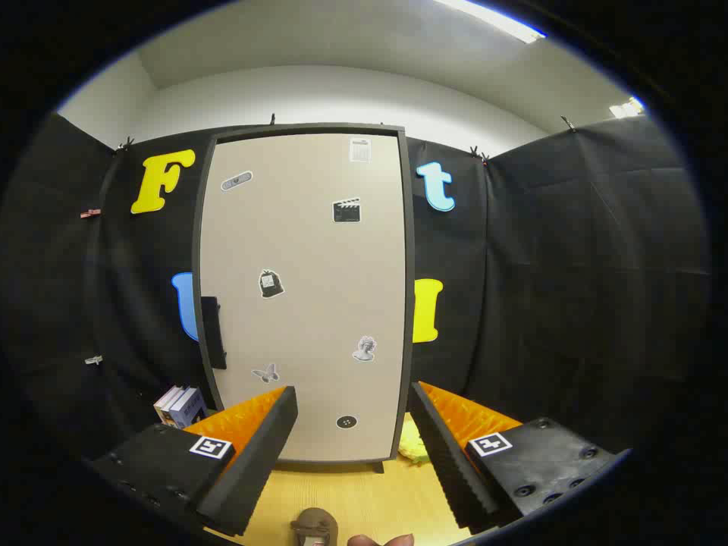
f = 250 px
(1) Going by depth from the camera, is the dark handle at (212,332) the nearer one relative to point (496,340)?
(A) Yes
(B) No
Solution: A
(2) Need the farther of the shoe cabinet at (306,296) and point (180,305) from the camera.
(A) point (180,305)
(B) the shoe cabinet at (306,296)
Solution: A
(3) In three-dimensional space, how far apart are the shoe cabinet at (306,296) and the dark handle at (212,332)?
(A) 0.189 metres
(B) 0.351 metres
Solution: A
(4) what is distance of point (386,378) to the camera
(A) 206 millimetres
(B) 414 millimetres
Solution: B
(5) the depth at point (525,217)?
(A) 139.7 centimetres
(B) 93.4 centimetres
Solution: B
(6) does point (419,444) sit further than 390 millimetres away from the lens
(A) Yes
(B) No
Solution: A
